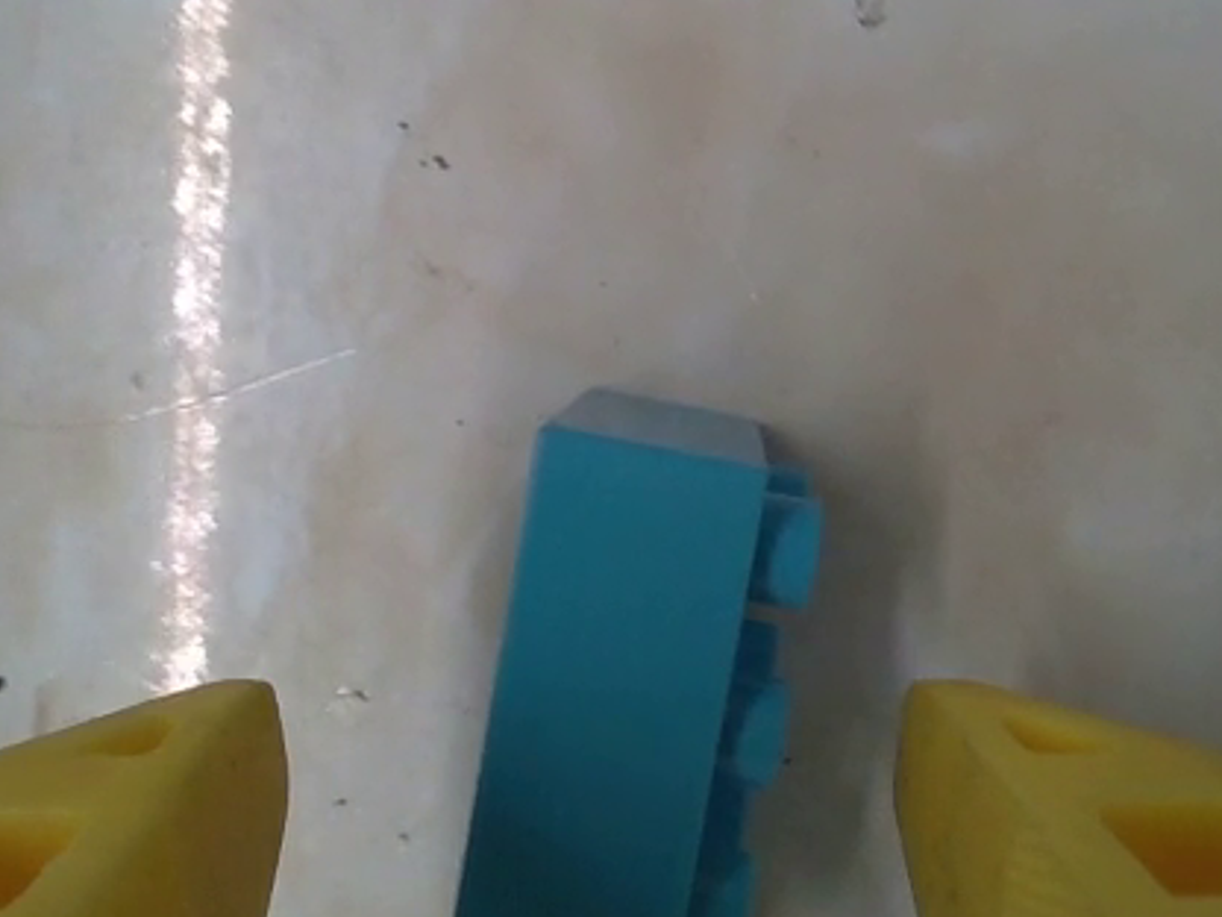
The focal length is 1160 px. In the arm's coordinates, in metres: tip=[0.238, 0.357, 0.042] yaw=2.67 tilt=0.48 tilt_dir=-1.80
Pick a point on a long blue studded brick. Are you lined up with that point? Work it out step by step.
Long blue studded brick: at (638, 700)
Spot straight below the gripper: (594, 737)
Offset right in the image ≈ 0.004 m
Offset up in the image ≈ 0.003 m
Image right, in the arm's axes = (cos(yaw), sin(yaw)) = (cos(2.67), sin(2.67)) = (-0.891, 0.454)
Image up, in the arm's axes = (-sin(yaw), cos(yaw)) = (-0.454, -0.891)
Move = offset right * image right + offset up * image up = 0.004 * (-0.891, 0.454) + 0.003 * (-0.454, -0.891) = (-0.005, -0.001) m
Target = tip + move = (0.238, 0.357) + (-0.005, -0.001) = (0.233, 0.356) m
Length of the move = sqrt((-0.005)^2 + (-0.001)^2) = 0.005 m
Lined up (within 0.02 m)? 0.005 < 0.02, so yes
